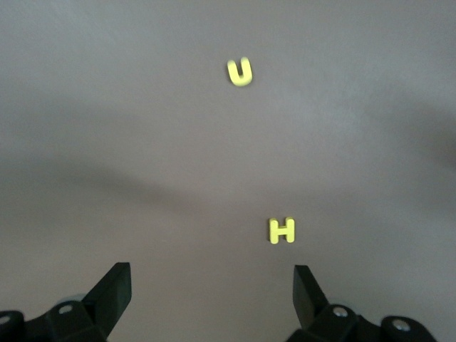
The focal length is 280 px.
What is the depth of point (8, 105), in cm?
29.3
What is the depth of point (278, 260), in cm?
35.9
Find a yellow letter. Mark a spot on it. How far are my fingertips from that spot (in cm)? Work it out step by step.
Where the fingertips would meet: at (212, 278), depth ≈ 16.4 cm
Yellow letter: at (239, 81), depth ≈ 29.6 cm
Ahead = object depth - fingertip depth = 29.6 - 16.4 = 13.2 cm
Right of the fingertips ≈ 2.1 cm
Down from the fingertips ≈ -16.1 cm
Straight-line distance = √(ahead² + right² + down²) = √(13.2² + 2.1² + (-16.1)²) = 20.9 cm
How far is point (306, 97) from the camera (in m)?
0.31
